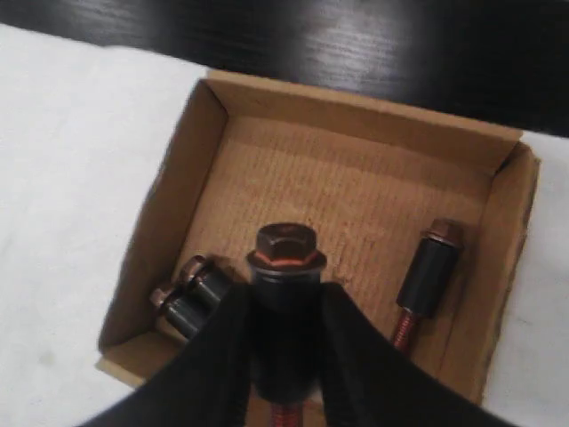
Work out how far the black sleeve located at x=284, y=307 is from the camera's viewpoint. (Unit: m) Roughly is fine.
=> 0.10 metres or so.
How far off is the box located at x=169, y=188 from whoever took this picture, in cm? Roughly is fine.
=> Around 23 centimetres.
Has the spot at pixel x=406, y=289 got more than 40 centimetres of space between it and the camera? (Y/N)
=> N
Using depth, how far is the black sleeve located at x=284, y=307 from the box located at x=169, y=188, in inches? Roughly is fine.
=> It comes to 6 inches.
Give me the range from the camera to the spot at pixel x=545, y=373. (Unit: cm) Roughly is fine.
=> About 20 centimetres.
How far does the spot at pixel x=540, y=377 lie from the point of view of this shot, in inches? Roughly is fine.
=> 8 inches from the camera.
